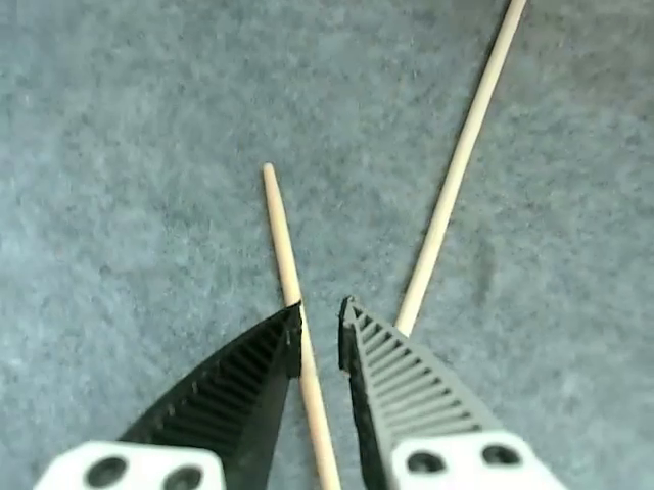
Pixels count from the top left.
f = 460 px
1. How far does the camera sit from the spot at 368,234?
161 millimetres
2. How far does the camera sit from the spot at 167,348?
152 millimetres
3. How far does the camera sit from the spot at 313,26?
187 millimetres
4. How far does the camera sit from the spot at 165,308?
156 millimetres
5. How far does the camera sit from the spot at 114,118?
177 millimetres
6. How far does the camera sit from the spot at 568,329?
150 millimetres
